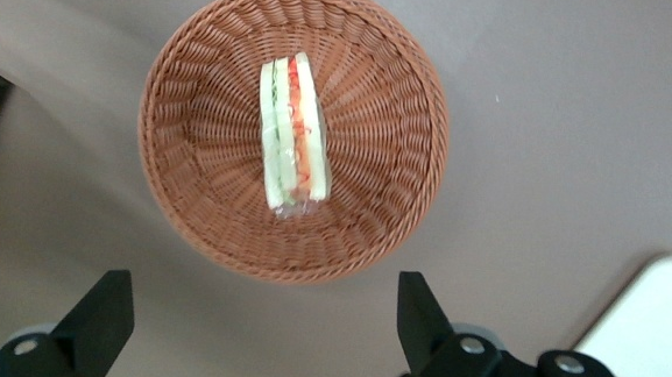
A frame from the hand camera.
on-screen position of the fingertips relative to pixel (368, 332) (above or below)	above
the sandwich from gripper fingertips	22.3cm
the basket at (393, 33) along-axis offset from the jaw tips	25.3cm
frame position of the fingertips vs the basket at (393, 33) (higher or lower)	lower
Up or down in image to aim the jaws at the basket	up
